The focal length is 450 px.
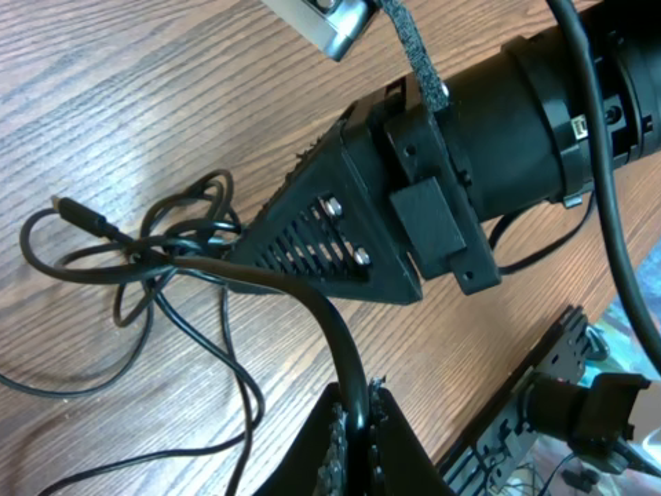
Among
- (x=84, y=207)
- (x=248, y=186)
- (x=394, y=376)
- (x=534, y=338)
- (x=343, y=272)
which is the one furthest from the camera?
(x=534, y=338)

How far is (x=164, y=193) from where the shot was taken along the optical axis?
1.160 ft

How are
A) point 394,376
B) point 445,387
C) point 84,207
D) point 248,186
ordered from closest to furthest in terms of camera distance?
point 84,207, point 248,186, point 394,376, point 445,387

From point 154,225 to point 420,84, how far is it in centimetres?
26.1

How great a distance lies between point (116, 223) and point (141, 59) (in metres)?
0.126

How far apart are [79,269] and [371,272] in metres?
0.247

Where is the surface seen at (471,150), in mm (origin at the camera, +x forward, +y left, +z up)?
(146, -47, 32)

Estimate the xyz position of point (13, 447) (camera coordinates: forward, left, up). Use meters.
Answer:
(0.305, 0.206, -0.130)

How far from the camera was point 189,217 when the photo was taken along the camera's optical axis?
360mm

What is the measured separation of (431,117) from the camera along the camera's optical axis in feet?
0.421

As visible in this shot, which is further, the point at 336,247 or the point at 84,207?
the point at 84,207

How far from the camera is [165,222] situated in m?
0.352

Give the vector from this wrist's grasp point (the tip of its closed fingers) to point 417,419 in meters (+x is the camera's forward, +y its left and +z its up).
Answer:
(0.366, -0.085, -0.145)

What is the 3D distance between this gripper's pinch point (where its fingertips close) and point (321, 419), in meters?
0.022

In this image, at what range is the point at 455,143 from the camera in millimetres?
147

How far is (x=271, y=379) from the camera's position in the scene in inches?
15.30

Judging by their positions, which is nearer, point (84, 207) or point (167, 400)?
point (84, 207)

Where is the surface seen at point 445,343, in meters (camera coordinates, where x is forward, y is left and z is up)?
(0.481, -0.126, -0.105)

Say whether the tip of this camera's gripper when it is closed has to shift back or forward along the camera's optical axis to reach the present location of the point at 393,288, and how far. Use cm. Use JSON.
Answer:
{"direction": "forward", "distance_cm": 6.4}

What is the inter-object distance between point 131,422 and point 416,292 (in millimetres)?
275

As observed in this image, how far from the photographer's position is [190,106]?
1.195 ft

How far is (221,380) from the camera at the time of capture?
36.8 centimetres

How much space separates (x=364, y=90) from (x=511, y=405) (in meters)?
0.375

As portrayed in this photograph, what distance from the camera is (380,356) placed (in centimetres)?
44.1

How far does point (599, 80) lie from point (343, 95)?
1.046 feet

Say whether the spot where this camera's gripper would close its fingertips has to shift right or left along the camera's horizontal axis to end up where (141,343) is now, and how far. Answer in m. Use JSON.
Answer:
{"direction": "left", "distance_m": 0.146}

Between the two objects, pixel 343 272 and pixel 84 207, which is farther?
pixel 84 207
